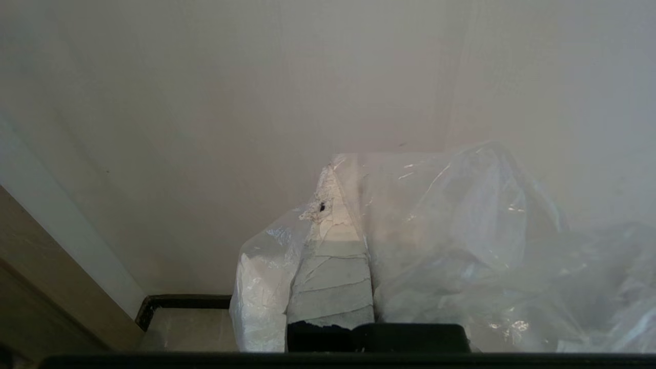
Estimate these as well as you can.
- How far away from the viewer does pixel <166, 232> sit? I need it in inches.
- Depth: 25.9 inches.
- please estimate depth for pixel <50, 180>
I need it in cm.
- Roughly 57.3 centimeters from the viewpoint.
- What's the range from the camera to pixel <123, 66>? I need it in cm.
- Close to 44.3 centimeters.
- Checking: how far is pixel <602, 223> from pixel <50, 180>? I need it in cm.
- The distance is about 98.3 centimeters.
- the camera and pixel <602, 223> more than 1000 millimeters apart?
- Nope.
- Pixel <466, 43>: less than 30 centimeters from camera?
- Nope.
